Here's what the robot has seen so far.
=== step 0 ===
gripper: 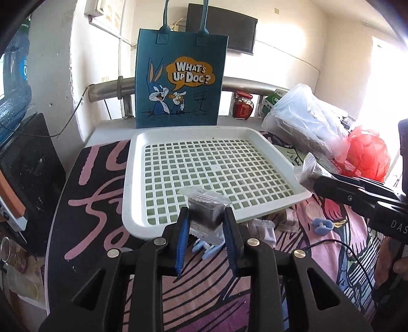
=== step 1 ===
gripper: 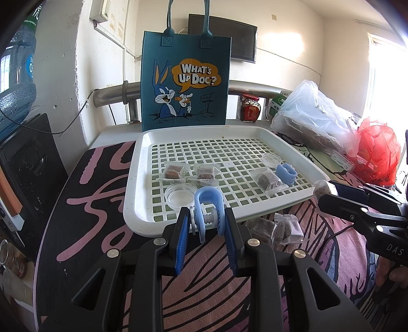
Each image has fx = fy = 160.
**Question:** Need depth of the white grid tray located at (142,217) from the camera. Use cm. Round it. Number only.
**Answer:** 15

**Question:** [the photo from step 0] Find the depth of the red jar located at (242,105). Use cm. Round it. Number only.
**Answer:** 52

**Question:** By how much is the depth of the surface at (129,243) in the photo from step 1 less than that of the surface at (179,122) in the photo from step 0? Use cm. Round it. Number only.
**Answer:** 31

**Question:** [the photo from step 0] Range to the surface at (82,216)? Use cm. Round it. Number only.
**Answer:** 18

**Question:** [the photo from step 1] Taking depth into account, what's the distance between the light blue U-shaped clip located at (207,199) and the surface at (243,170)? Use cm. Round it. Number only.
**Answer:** 15

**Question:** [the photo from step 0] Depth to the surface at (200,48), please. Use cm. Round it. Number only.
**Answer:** 34

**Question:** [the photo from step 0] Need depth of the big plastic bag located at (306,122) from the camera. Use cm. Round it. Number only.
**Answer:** 43

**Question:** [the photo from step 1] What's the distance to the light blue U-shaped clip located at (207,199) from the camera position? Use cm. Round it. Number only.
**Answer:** 12

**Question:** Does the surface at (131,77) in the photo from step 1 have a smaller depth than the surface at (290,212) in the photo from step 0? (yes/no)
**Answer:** no

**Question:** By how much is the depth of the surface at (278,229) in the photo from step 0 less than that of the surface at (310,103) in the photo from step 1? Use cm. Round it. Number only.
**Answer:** 14

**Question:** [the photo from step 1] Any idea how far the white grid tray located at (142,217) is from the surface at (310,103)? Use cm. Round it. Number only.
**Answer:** 50

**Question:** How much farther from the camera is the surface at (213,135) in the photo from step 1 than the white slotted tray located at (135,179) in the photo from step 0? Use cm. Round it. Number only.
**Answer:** 13

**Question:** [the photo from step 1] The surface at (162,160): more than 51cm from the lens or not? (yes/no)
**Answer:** no

